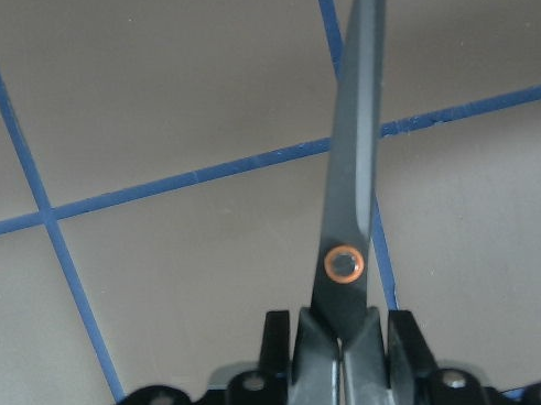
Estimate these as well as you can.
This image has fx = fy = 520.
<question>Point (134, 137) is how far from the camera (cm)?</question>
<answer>~37.8 cm</answer>
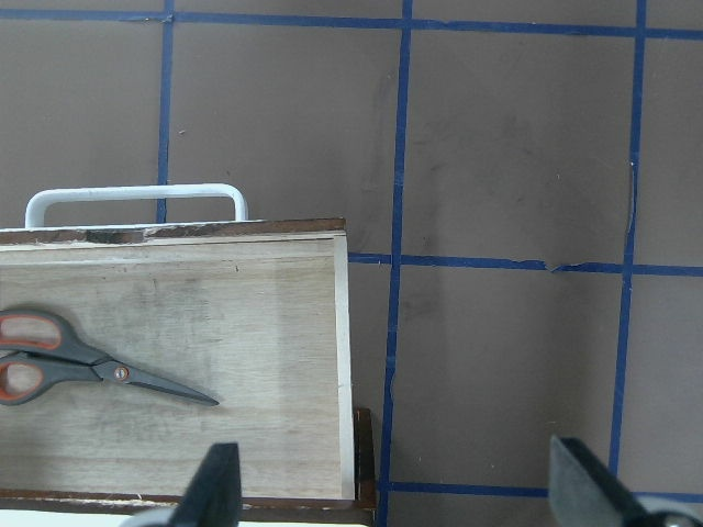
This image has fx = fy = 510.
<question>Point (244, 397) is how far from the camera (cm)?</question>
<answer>~40.7 cm</answer>
